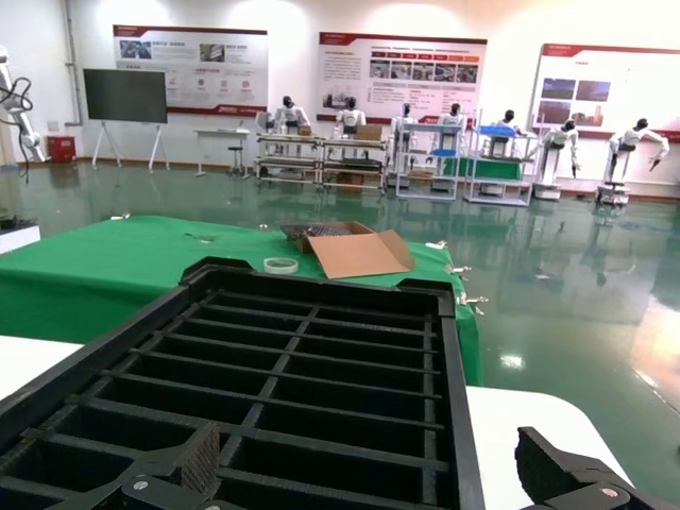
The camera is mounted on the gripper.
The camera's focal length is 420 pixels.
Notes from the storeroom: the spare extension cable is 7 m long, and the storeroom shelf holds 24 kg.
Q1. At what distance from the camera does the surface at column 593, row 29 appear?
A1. about 5.70 metres

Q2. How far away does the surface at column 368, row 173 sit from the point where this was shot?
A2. about 5.98 metres

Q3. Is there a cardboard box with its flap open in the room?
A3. Yes, an open cardboard box is sitting on the green cloth.

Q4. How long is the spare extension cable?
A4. The spare extension cable is 7 m long.

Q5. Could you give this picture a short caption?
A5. An empty black divided tray in front of a green-covered table, with a row of robots along the far wall of a workshop.

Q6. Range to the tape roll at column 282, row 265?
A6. about 1.09 metres

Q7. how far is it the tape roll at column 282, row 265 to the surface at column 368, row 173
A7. about 5.07 metres

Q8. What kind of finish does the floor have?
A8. The floor has a smooth, glossy green finish that reflects the lights and objects around it.

